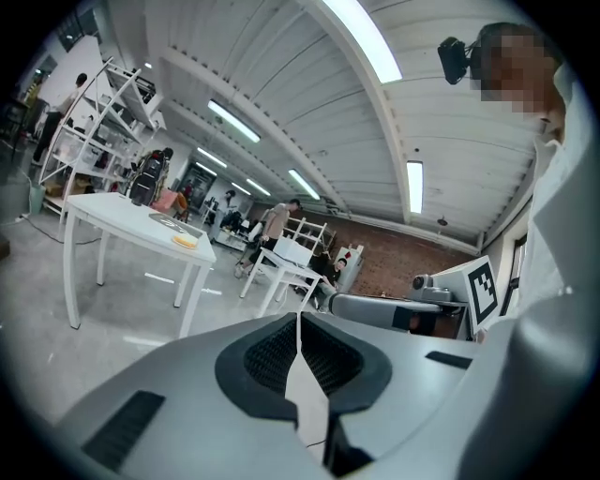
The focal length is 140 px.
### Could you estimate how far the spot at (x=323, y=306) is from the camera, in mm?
2775 mm.

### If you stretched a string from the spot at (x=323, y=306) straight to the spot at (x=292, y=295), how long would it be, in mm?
706 mm.

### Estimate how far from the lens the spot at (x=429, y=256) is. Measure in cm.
265.0 cm.

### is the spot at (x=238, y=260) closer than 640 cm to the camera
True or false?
True.

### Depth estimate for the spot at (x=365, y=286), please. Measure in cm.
337.6 cm.

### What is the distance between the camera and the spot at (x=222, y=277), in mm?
2209 mm.

